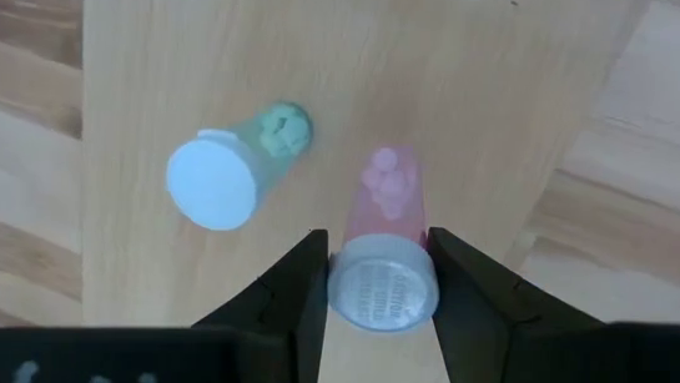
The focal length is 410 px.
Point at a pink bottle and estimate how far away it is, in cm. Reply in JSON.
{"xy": [387, 218], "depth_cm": 10.0}
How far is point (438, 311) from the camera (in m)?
0.090
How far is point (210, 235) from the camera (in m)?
0.192
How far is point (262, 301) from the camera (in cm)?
6.7
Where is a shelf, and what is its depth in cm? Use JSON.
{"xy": [456, 65], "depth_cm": 14.2}
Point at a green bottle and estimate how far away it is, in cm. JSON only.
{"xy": [233, 167], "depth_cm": 10.4}
